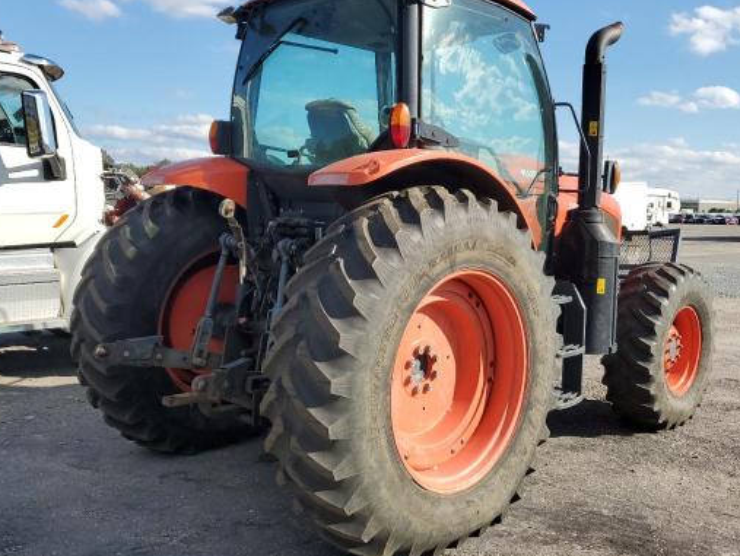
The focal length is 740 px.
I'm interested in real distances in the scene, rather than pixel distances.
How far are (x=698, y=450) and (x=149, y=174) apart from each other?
3740 millimetres

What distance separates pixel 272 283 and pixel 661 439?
2.87 metres

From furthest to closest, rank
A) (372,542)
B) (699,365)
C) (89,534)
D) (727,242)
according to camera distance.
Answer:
(727,242), (699,365), (89,534), (372,542)

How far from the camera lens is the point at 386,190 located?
3392 millimetres

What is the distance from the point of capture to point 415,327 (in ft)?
10.8

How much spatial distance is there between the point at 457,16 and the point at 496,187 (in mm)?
882

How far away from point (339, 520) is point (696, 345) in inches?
142

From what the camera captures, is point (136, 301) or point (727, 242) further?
point (727, 242)

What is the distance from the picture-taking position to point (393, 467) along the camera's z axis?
9.42 feet

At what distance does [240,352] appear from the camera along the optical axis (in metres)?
3.68

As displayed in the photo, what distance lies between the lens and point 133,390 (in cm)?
408

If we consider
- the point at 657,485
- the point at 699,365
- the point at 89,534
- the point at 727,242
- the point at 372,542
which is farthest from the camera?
the point at 727,242

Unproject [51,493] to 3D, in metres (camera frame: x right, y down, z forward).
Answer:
(-1.64, 1.11, 3.96)

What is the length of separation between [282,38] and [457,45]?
3.26ft

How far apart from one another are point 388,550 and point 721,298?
1175cm

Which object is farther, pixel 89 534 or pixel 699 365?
pixel 699 365

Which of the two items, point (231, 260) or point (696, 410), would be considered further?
point (696, 410)

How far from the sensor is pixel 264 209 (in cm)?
400

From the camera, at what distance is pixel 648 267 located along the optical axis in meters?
5.15

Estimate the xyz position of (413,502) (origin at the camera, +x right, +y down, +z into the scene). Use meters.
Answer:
(0.17, 0.87, 2.92)

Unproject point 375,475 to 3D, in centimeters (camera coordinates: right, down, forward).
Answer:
(2, 73, 278)

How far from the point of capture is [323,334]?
2715 mm

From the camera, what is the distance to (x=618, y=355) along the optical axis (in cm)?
484
